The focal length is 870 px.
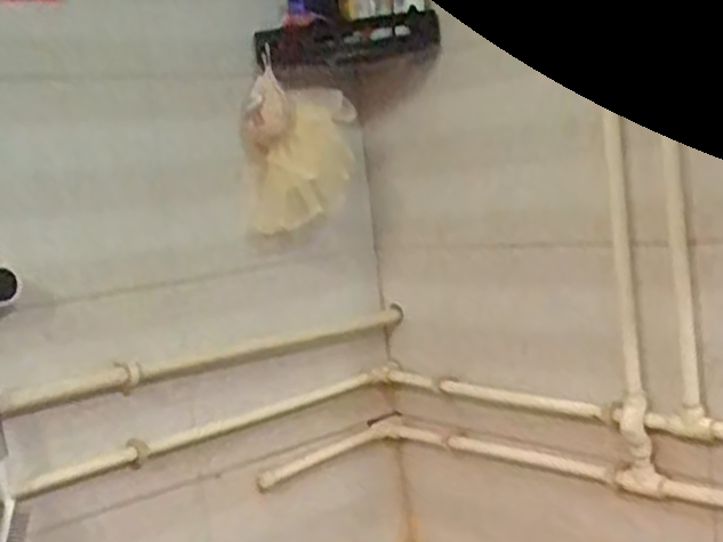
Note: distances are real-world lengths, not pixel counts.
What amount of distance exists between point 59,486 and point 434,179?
762 mm

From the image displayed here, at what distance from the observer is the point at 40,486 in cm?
113.8

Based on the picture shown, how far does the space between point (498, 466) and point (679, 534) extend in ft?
1.026

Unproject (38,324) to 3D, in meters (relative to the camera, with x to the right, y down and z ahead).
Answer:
(-0.445, 0.074, 1.185)

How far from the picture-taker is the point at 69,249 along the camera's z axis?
3.914ft

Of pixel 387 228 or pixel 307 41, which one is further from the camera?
pixel 387 228

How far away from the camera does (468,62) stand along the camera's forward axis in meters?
1.375

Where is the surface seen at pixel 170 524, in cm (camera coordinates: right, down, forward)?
(-28.4, 37.7, 128.5)

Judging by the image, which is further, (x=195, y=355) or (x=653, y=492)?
(x=195, y=355)

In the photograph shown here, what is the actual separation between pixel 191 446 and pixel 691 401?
0.714 metres

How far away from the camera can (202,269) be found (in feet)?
4.464

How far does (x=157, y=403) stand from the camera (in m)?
1.273

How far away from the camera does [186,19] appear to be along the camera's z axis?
127.4 centimetres

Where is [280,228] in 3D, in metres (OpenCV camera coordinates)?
(-0.129, -0.067, 1.375)

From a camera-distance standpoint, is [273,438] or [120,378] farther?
[273,438]

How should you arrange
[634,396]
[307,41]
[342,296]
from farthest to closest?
[342,296], [307,41], [634,396]

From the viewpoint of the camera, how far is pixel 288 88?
1396 mm

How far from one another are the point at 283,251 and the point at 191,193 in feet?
0.612

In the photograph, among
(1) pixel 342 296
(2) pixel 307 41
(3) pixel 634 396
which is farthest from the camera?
(1) pixel 342 296

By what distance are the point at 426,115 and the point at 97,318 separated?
2.017ft

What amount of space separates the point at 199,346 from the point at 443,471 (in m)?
0.459

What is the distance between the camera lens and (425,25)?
134.5 centimetres

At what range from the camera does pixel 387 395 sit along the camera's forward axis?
1.522 metres
